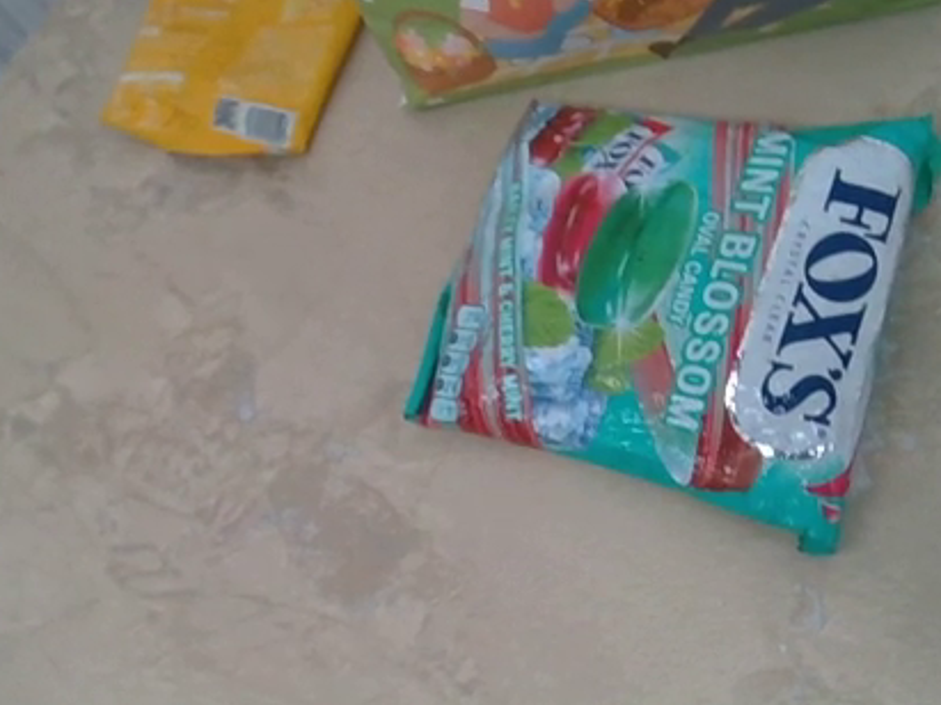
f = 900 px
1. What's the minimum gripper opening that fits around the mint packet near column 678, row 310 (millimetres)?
about 137 mm
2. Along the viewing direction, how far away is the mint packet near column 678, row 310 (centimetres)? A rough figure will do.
about 27 cm
